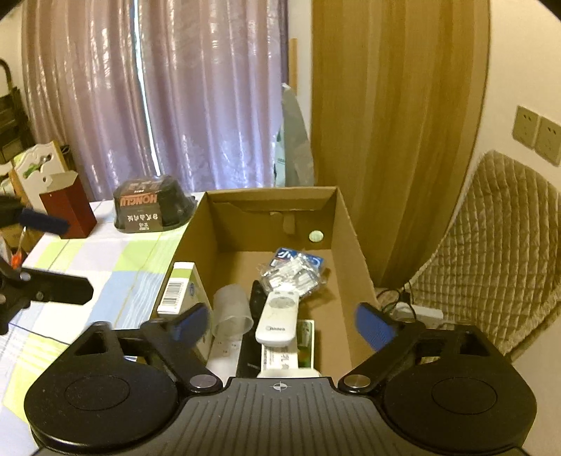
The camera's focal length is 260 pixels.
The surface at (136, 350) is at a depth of 7.2 centimeters.
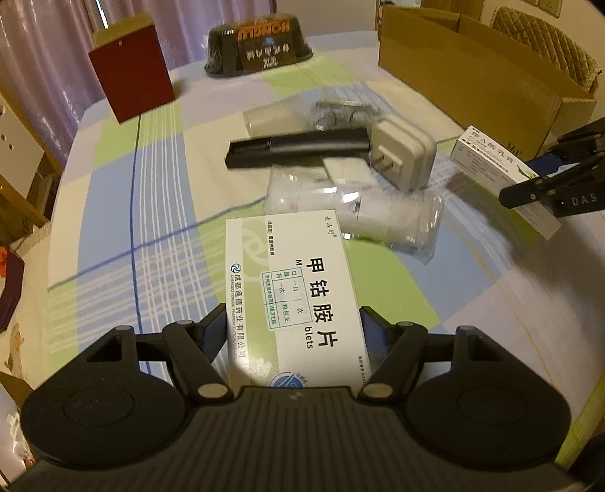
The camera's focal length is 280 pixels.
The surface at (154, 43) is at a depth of 29.7 centimeters.
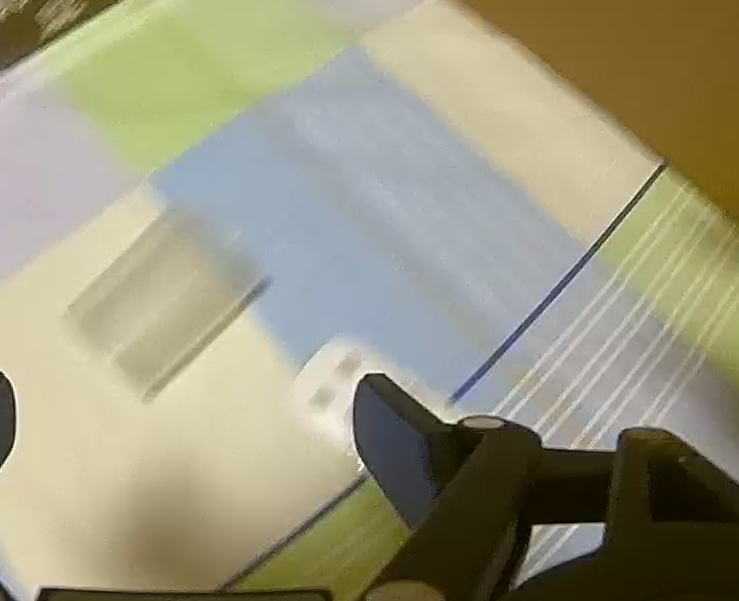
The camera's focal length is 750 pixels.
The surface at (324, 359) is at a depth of 31.5 centimeters.
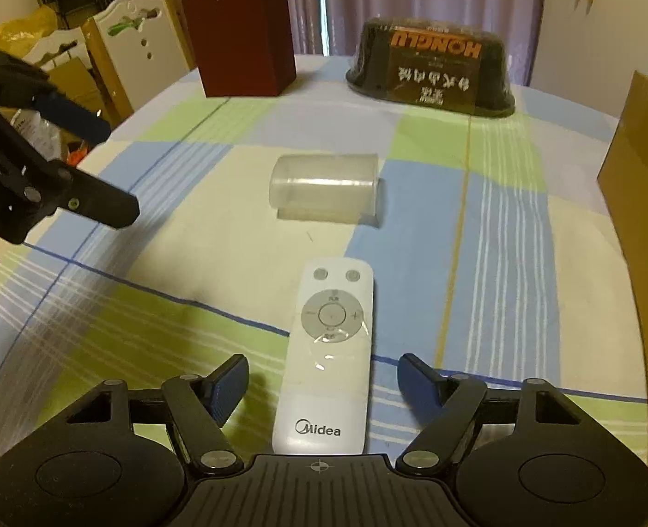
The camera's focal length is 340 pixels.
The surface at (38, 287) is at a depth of 21.6 centimeters.
